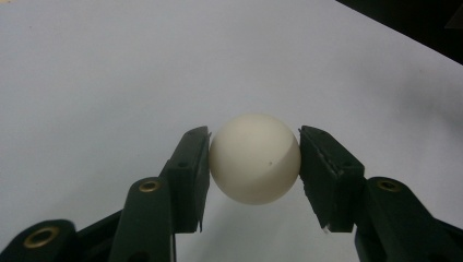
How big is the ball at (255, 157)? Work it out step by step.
True span ≈ 3.4 cm
Edge pixels: (255, 114), (255, 204)
Span in the image = 204 - 114 = 90 px
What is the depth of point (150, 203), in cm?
6.1
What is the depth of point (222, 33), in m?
0.287
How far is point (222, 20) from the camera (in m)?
0.304
